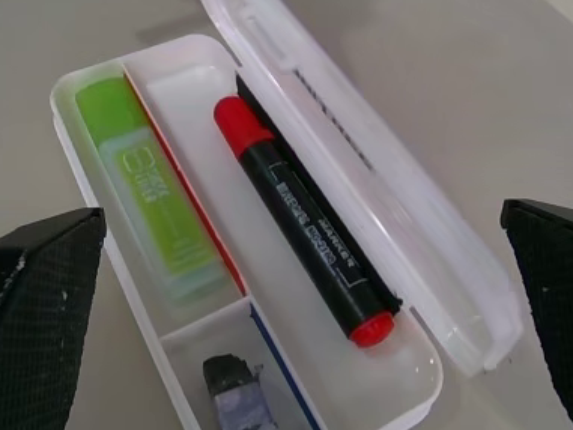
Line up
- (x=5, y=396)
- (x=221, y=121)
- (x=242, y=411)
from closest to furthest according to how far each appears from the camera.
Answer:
(x=5, y=396) → (x=242, y=411) → (x=221, y=121)

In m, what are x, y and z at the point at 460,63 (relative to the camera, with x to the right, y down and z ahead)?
(0.099, -0.087, 0.338)

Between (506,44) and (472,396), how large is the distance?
22.1 centimetres

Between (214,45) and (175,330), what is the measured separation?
14.7 cm

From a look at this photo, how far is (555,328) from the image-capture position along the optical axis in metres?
0.089

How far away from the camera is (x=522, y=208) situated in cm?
10.0

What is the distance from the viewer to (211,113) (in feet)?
0.967

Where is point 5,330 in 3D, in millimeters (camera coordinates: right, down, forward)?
(-31, 13, 65)

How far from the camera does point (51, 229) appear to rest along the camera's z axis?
0.084m

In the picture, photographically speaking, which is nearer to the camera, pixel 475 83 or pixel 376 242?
pixel 376 242

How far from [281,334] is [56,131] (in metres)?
0.148

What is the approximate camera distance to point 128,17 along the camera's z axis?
1.087 ft

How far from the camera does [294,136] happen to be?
267 millimetres

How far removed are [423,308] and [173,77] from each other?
0.561 feet

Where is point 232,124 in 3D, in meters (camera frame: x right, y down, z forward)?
(-0.025, -0.042, 0.272)

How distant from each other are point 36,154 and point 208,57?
98mm

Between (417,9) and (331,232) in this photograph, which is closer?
(331,232)

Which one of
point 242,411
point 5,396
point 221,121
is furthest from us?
point 221,121

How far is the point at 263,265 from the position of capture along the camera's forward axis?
254 mm

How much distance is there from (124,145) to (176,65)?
6.1cm

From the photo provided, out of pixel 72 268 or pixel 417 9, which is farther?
pixel 417 9

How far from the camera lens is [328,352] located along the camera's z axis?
0.234 m

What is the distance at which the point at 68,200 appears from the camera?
0.264m
